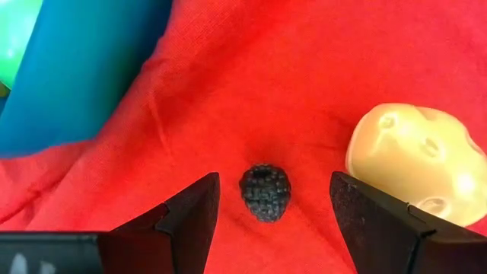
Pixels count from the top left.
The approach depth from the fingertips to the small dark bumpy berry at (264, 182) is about 0.007 meters.
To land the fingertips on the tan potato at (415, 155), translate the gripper 0.052 meters right, 0.019 meters up and 0.014 meters back.
